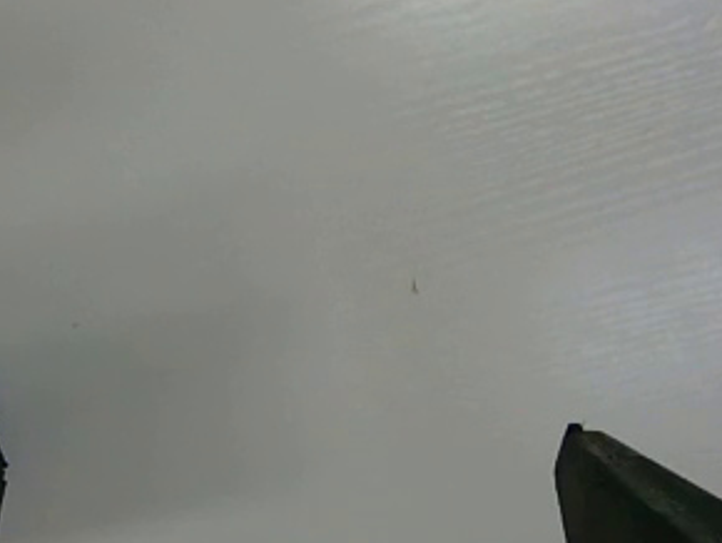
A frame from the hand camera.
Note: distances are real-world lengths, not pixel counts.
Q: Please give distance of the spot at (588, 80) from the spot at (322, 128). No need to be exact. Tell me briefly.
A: Best guess: 77 mm.
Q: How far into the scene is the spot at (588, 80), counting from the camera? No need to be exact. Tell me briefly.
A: 283 mm or so.
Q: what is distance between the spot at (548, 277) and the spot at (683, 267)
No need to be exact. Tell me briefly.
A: It comes to 42 mm.
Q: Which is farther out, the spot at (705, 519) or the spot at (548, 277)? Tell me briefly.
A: It's the spot at (548, 277).
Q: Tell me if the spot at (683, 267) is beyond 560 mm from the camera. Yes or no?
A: no
